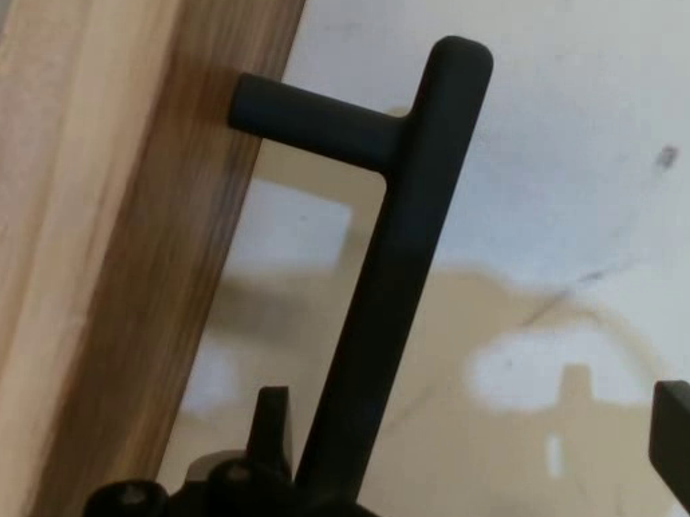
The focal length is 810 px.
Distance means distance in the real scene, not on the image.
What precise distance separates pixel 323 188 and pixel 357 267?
27 mm

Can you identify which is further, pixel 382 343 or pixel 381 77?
pixel 381 77

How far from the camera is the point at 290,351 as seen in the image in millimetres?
255

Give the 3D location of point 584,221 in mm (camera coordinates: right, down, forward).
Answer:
(73, -11, 252)

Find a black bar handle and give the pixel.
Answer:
(406, 256)

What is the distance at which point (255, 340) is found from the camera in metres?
0.256

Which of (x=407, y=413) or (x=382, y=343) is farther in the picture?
(x=407, y=413)

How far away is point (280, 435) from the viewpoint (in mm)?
151

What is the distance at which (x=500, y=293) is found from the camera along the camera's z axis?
0.827 feet

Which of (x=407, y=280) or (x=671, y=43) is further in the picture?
(x=671, y=43)

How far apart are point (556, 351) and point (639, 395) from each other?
0.027m

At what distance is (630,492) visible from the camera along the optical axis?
24.8 cm

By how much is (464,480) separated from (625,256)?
0.084 m

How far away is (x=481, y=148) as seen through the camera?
0.255 meters

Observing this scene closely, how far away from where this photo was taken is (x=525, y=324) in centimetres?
25.1

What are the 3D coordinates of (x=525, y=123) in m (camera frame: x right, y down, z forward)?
(0.056, -0.042, 0.254)

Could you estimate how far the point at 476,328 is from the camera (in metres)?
0.252

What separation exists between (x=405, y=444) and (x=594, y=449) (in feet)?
0.186
